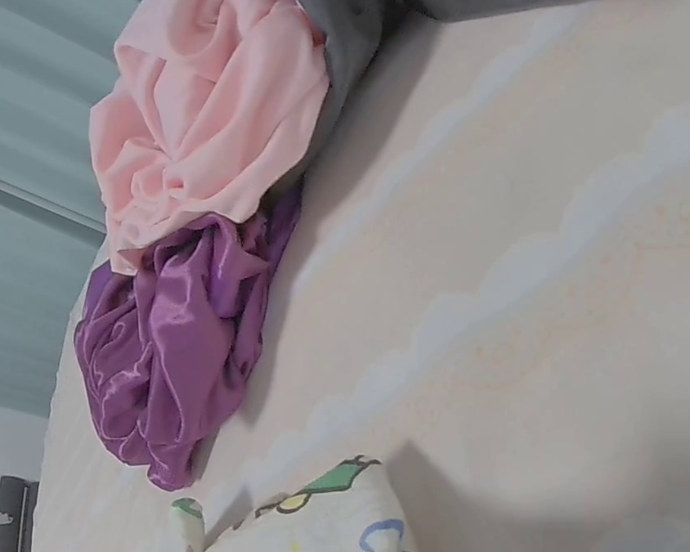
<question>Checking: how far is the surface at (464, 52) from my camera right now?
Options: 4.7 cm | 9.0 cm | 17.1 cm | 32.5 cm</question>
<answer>17.1 cm</answer>
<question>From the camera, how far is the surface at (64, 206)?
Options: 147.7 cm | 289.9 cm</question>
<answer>147.7 cm</answer>
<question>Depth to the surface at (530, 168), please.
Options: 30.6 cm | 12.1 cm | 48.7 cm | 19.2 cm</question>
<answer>12.1 cm</answer>
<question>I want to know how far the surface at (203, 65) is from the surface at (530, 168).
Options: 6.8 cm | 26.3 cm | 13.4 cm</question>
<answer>13.4 cm</answer>
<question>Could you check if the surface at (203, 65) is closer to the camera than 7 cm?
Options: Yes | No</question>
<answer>No</answer>
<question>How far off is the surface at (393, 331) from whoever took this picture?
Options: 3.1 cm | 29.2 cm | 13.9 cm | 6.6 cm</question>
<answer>13.9 cm</answer>
